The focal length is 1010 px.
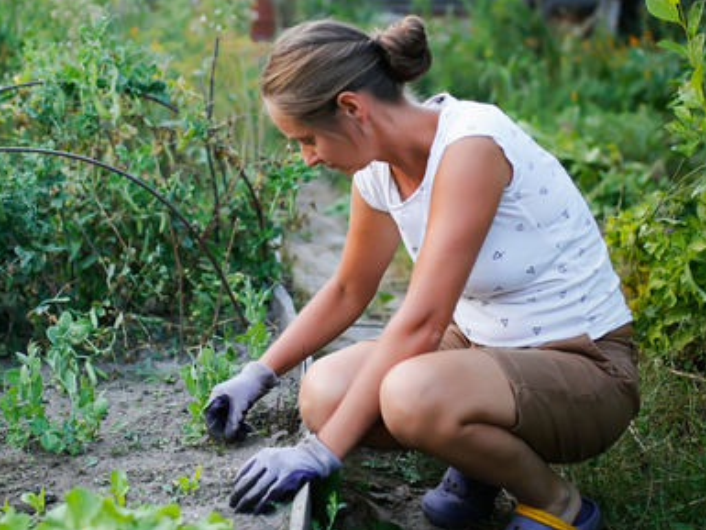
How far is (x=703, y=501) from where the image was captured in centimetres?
226

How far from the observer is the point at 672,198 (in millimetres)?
2948

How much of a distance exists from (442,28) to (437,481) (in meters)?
7.93

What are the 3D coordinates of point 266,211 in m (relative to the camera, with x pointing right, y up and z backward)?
(-0.29, 0.18, -3.31)

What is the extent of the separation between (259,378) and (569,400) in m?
0.70

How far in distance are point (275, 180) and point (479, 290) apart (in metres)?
1.16

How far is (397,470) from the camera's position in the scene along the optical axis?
8.53 ft

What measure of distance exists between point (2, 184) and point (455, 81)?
4439mm

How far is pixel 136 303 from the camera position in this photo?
320cm

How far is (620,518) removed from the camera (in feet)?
7.58

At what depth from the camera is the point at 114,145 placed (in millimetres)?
3166

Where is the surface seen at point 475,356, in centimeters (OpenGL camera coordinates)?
(24, -18, -201)

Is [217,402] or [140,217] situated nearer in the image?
[217,402]

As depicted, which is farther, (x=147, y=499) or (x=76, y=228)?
(x=76, y=228)

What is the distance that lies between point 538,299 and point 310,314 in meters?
0.52

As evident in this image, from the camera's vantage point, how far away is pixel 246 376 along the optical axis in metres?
2.29

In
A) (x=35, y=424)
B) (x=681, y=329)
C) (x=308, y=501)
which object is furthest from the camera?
(x=681, y=329)

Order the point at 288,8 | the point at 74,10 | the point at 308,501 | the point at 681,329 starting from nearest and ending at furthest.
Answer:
the point at 308,501 < the point at 681,329 < the point at 74,10 < the point at 288,8

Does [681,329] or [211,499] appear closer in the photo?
[211,499]

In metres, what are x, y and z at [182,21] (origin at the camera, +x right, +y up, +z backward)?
(-1.05, 1.49, -6.13)

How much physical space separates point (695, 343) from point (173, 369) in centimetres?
151

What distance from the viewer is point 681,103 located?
294 cm

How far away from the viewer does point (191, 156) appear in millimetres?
3392
